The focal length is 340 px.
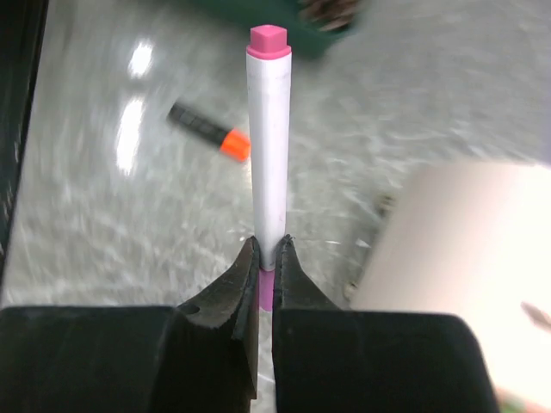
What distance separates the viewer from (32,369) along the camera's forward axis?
3.0 cm

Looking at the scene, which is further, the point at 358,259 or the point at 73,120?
the point at 358,259

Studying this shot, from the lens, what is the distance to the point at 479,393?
29 mm

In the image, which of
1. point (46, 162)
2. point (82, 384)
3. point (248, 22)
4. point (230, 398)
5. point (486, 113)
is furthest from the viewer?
point (486, 113)

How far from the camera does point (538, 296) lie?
226 mm

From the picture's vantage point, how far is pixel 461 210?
0.904 ft

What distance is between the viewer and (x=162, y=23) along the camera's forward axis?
398 millimetres

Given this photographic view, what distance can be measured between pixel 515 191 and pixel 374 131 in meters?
0.226

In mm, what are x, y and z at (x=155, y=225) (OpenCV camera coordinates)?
(-149, 25, 398)

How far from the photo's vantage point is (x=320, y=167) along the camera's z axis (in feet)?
1.439

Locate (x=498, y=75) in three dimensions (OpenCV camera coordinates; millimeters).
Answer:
(318, -190, 492)

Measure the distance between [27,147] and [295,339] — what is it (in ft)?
1.468

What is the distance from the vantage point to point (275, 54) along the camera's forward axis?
90 mm

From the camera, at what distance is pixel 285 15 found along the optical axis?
1.178 ft

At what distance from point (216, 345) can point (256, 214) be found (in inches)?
3.31

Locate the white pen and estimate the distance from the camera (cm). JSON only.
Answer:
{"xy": [269, 129], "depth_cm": 10.4}

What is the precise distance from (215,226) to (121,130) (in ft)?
0.511

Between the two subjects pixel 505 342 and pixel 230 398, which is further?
pixel 505 342
